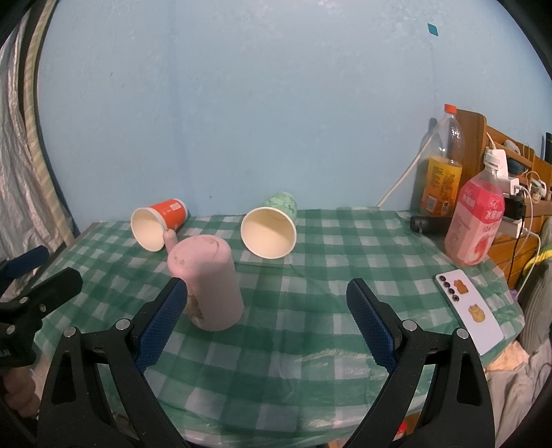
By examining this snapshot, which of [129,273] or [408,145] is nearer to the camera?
[129,273]

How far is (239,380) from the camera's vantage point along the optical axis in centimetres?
16.9

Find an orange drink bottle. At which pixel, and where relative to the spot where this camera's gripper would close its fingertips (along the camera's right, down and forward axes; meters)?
(441, 172), offset (0.353, -0.143, 0.189)

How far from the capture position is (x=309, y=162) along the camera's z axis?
0.41 meters

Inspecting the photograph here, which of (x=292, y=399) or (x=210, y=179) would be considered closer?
(x=292, y=399)

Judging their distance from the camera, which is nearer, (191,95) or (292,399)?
(292,399)

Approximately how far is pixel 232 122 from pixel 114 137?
30.3cm

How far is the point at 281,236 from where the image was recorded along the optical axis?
372mm

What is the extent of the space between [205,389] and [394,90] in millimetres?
564

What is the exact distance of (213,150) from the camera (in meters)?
0.41

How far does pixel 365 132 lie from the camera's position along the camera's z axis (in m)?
0.37

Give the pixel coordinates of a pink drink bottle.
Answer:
(475, 220)

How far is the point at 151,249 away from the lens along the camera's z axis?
1.204 ft

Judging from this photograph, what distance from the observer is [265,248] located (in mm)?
353

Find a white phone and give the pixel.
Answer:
(469, 315)

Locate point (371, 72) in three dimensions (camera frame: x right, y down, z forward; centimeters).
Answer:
(20.2, -29.7, 30.2)

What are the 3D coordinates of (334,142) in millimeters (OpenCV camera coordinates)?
(132, -162, 387)

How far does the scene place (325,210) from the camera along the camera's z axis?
0.46 m

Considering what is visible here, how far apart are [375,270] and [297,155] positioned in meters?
0.26

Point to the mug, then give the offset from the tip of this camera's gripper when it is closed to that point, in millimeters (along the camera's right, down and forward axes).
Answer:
(206,281), offset (-58, 17, 58)
